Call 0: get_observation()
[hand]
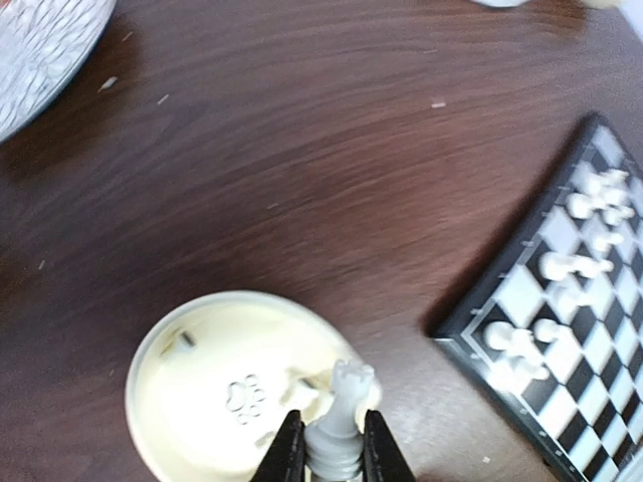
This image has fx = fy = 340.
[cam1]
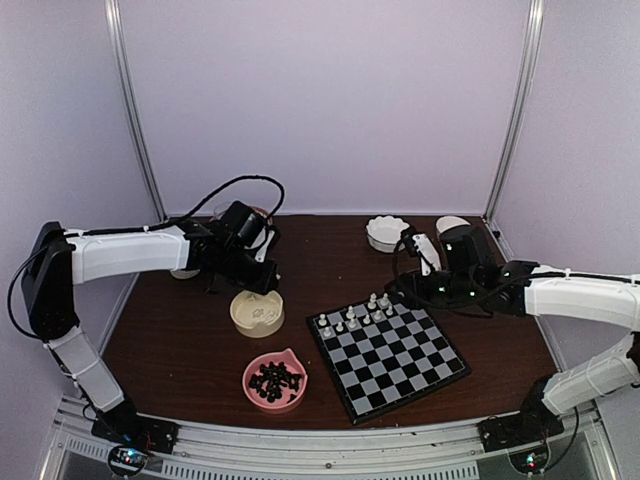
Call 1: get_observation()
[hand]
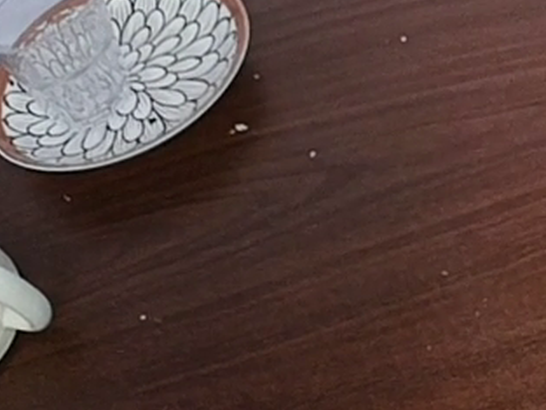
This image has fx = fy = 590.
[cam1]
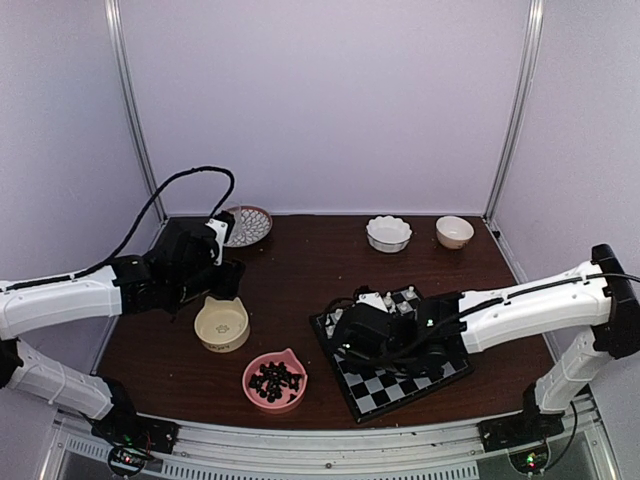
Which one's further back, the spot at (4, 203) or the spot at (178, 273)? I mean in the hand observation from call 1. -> the spot at (4, 203)
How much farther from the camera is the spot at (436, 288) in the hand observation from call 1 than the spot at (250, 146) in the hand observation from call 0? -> 10.0 centimetres
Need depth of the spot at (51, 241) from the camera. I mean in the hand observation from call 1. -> 36.7 centimetres
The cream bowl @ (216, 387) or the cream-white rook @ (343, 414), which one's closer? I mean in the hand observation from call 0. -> the cream-white rook
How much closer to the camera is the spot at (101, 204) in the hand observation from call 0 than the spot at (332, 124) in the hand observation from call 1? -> 19.2 centimetres
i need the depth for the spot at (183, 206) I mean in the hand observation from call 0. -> 19.6 centimetres
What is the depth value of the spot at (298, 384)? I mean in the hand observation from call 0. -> 17.4 centimetres
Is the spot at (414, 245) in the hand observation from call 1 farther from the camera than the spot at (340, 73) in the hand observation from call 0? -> yep
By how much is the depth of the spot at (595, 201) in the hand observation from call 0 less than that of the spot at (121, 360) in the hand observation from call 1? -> 9.2 centimetres
